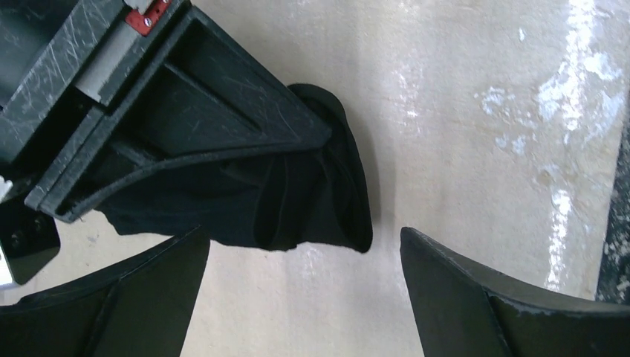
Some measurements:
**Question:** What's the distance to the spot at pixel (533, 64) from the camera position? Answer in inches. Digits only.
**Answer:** 5.9

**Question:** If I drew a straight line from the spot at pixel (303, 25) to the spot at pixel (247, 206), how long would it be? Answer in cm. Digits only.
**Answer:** 11.2

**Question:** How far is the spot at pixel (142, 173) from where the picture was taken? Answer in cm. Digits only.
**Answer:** 13.1

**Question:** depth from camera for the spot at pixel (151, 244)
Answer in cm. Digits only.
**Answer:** 26.5

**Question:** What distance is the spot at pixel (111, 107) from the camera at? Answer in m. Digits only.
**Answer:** 0.117

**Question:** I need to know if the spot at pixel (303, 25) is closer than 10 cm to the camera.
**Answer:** No

